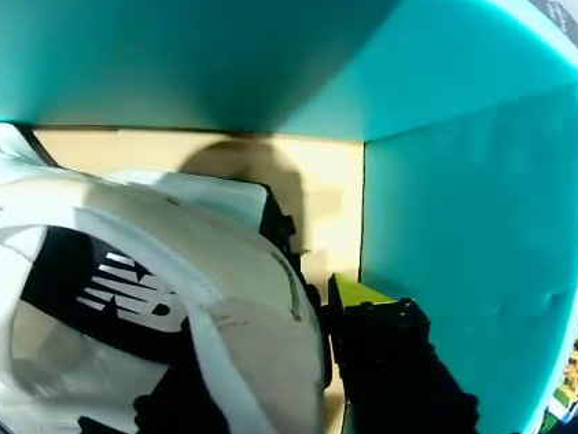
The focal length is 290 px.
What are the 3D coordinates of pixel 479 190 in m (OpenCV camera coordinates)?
(0.067, -0.007, 0.086)

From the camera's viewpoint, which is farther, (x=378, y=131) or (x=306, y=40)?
(x=378, y=131)

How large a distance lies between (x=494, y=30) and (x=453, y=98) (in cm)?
4.2

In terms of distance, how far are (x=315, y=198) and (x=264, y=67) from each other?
0.10m

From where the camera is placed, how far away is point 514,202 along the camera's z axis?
0.235ft

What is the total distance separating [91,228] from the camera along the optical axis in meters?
0.07

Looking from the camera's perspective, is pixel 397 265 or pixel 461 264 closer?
pixel 461 264

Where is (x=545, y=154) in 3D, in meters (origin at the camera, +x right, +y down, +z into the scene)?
(0.073, -0.014, 0.058)

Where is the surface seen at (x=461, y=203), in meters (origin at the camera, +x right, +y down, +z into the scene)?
(0.065, -0.003, 0.096)

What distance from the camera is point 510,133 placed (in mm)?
70

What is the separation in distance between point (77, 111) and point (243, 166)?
9.1cm

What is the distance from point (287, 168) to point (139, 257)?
107 millimetres

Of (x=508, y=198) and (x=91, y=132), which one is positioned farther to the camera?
(x=91, y=132)

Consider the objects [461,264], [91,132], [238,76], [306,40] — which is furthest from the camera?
[91,132]

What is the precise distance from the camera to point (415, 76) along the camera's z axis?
0.07 metres

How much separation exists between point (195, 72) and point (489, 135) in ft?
0.32

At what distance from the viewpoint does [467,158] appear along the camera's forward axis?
91 millimetres

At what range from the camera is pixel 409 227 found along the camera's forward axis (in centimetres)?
12.9

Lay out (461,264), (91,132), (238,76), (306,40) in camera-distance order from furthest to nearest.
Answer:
(91,132), (461,264), (238,76), (306,40)

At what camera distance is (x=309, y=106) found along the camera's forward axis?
100 mm

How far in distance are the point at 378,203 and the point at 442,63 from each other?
106 mm

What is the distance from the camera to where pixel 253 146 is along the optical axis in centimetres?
15.3

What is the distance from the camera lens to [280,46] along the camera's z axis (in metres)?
0.06
